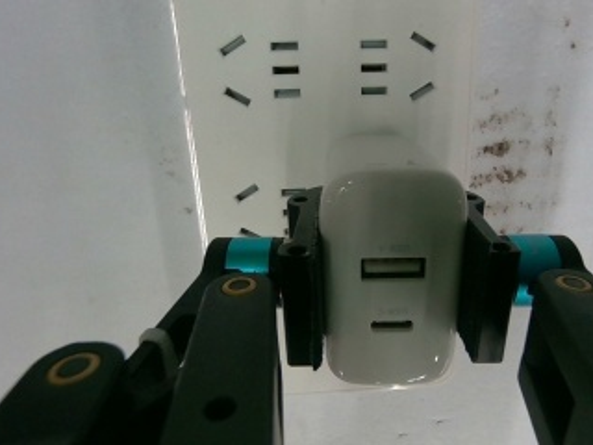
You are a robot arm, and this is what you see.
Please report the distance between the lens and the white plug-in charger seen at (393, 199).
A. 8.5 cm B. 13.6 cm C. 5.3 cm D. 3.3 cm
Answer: A. 8.5 cm
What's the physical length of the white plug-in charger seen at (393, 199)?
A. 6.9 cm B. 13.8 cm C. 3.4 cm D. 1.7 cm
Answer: A. 6.9 cm
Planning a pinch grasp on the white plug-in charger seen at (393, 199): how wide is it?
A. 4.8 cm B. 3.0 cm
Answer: B. 3.0 cm
